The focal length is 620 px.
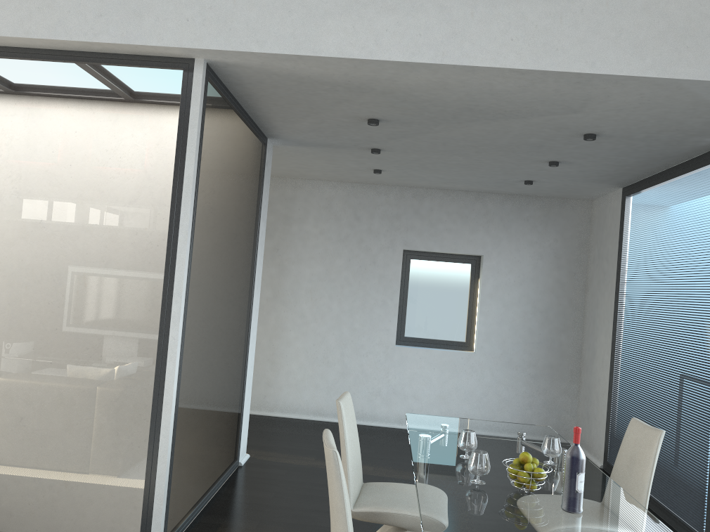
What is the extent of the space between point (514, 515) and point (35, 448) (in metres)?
2.53

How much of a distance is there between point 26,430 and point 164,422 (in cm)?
76

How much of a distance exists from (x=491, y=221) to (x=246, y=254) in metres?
3.27

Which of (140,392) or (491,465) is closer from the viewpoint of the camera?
(491,465)

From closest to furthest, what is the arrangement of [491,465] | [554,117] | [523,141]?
1. [491,465]
2. [554,117]
3. [523,141]

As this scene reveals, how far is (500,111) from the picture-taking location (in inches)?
153

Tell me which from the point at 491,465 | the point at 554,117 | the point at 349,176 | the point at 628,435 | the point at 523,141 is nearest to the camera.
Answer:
the point at 491,465

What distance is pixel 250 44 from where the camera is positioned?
10.5 ft

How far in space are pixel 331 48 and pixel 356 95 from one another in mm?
637

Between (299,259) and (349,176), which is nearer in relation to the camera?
(349,176)

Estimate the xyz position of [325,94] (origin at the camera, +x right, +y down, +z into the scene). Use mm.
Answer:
(-179, -1055, 3830)

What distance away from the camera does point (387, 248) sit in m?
7.04

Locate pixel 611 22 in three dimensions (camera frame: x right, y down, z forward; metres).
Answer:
(1.28, -1.22, 3.12)

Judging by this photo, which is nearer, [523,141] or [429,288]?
[523,141]

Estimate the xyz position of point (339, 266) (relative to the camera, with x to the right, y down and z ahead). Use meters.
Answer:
(-0.18, 0.01, 7.06)

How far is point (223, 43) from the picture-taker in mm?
3217

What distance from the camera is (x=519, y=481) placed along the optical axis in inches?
104

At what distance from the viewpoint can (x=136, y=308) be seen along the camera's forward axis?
335cm

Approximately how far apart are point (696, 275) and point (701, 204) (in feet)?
1.68

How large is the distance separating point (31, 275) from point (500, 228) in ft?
16.3

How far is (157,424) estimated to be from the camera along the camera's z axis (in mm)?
3317

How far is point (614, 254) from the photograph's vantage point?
6121 mm

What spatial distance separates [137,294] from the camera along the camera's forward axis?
335 centimetres
